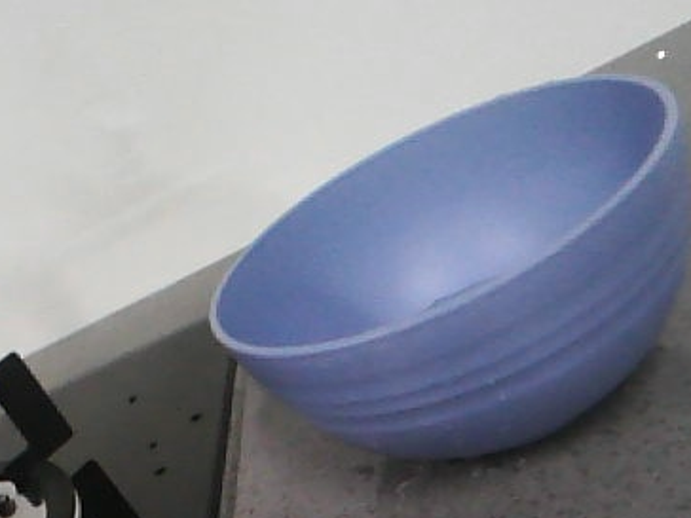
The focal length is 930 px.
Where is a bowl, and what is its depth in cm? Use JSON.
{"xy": [439, 230], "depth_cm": 34.2}
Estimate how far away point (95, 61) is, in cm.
55.4
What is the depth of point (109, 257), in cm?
60.7
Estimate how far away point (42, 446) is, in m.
0.43
